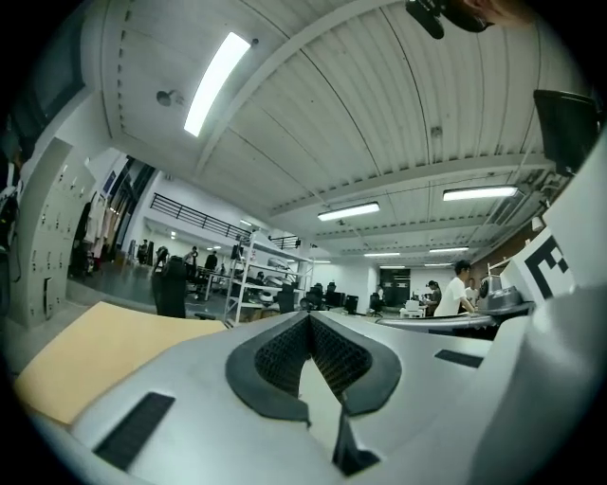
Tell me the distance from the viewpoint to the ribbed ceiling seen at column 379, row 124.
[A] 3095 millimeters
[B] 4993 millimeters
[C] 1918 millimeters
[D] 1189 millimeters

D

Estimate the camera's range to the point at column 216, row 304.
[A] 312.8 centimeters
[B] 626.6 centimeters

A

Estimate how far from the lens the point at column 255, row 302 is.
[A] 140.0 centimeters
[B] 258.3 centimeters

B

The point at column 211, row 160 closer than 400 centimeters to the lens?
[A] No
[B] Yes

B

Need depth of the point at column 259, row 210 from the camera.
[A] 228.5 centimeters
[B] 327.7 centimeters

B

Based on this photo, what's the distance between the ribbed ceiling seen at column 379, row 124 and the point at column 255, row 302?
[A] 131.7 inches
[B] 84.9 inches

A

